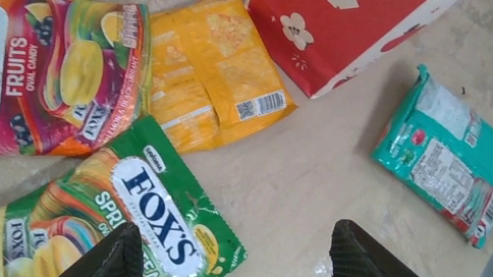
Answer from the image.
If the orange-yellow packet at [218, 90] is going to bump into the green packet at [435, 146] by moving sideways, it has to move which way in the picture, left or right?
right

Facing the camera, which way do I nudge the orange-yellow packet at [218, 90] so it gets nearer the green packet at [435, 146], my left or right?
left

